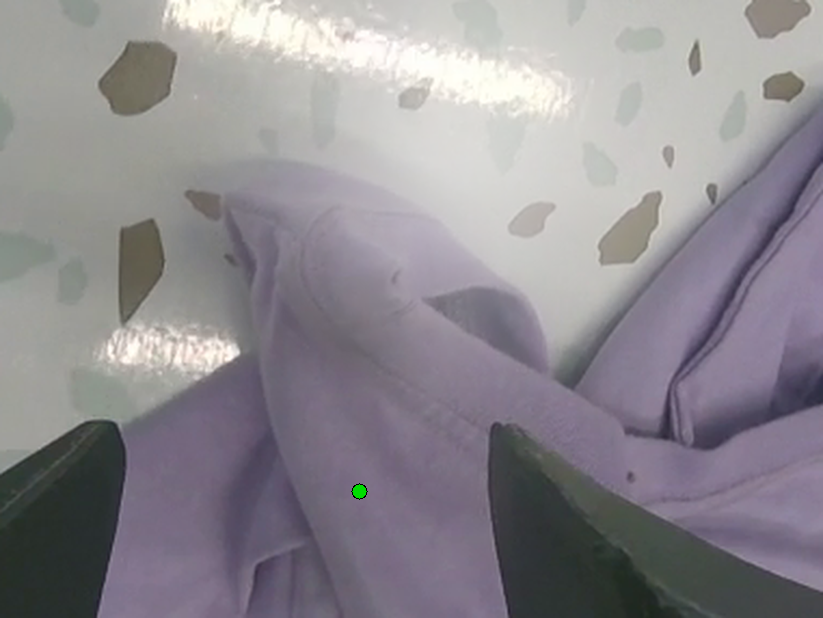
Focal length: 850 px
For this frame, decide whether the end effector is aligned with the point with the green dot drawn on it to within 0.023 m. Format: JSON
{"result": false}
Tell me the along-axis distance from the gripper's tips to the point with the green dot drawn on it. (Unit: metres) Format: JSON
{"result_m": 0.017}
